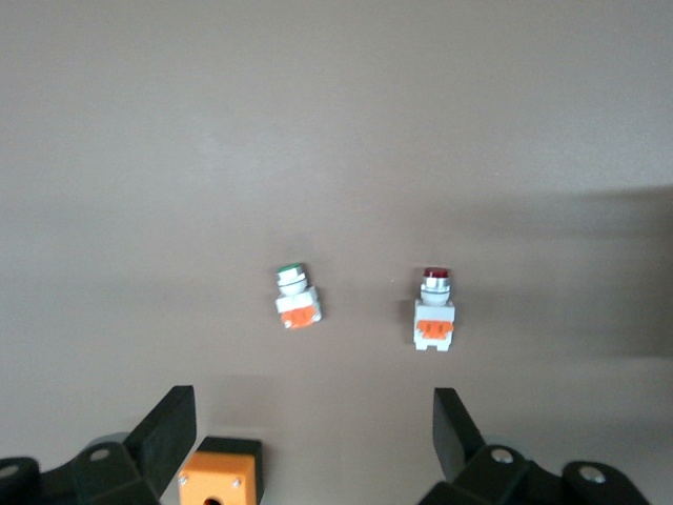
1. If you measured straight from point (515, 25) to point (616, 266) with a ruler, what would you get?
I get 25.3 cm.
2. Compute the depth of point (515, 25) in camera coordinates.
Roughly 37.4 cm.
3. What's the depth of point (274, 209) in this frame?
Estimated at 42.6 cm.
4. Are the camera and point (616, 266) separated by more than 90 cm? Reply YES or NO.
NO
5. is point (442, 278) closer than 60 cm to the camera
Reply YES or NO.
YES
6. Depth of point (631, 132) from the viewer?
Its depth is about 38.1 cm.
